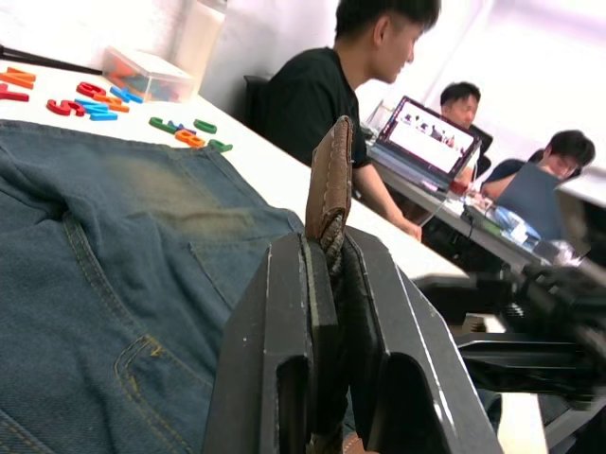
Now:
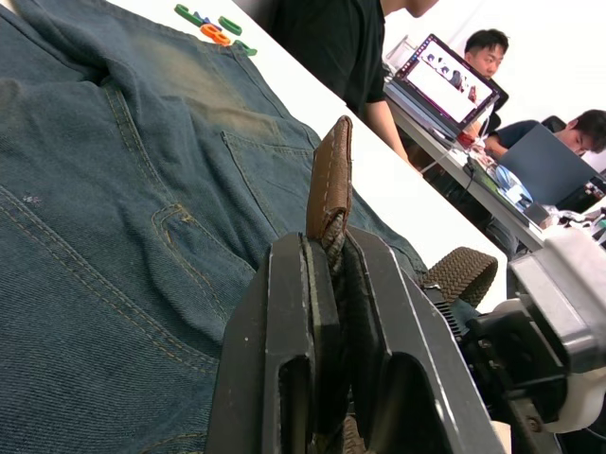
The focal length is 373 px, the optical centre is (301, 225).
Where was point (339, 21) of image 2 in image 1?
[310, 103]
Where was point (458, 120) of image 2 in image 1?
[447, 170]
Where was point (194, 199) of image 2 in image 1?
[163, 325]
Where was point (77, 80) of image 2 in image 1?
[35, 223]
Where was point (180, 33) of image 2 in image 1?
[151, 145]
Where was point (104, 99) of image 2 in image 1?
[63, 236]
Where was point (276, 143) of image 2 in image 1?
[252, 236]
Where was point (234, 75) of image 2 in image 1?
[209, 175]
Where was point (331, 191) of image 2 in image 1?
on the gripper
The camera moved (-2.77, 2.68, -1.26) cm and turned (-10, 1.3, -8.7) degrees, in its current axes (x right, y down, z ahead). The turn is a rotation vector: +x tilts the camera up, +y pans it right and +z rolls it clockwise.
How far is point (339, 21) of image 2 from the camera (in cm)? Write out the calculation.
In image 1: (310, 103)
Lens distortion: small
Corrected for the turn = (310, 103) rotated by (10, -1.3, 8.7) degrees = (327, 29)
Shift in x = 327 - 339 = -12 px
Pixels from centre = 327 - 301 = 26 px
Depth = (focal length × move right - pixels from centre × move ahead) / shift = (373 × (-2.77) - 26 × (-1.26)) / (-12) = (-1033.21 - (-32.76)) / (-12) = -1000.45 / (-12) = 83.4 cm
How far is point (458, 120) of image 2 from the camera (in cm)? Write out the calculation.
In image 1: (447, 170)
Lens distortion: small
Corrected for the turn = (447, 170) rotated by (10, -1.3, 8.7) degrees = (454, 125)
Shift in y = 125 - 120 = 5 px, too small to triangulate
Estimated depth ≈ 154.7 cm
